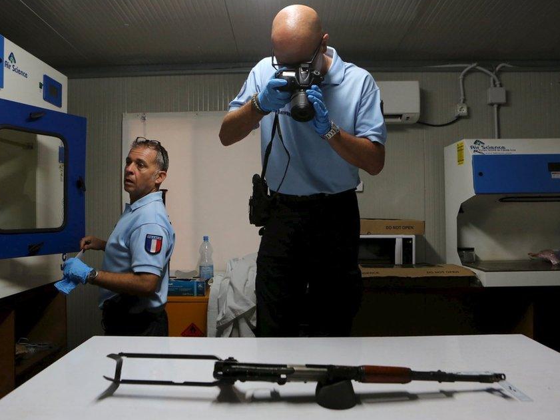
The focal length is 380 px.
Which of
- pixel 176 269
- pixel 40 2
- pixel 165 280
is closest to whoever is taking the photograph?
pixel 165 280

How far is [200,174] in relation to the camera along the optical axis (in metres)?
3.11

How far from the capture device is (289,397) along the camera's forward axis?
1.96 ft

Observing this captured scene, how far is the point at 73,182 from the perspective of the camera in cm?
209

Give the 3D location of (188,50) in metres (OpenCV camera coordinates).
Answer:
(-0.70, -1.21, 2.89)

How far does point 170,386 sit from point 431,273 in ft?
7.09

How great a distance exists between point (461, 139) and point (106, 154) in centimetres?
289

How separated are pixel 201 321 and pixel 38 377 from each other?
1863 millimetres

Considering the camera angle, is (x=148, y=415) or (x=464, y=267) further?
(x=464, y=267)

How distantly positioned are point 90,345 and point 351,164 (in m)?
0.94

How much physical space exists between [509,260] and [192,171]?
2.56 meters

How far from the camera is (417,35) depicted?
2703 mm

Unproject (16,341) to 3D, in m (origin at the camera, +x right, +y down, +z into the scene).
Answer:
(-1.52, 0.76, 2.17)

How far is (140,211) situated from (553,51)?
3247 millimetres

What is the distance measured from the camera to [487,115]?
3.15 metres

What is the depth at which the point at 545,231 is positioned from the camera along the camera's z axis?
117 inches

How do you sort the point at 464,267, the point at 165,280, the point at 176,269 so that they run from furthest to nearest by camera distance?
1. the point at 176,269
2. the point at 464,267
3. the point at 165,280

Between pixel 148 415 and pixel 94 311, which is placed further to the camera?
pixel 94 311

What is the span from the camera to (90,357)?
756 millimetres

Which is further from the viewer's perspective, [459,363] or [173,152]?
[173,152]

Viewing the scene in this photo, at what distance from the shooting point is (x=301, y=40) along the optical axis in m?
1.17

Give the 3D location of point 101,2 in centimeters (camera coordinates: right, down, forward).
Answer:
(-105, -122, 223)

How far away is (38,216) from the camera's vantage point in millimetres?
2014
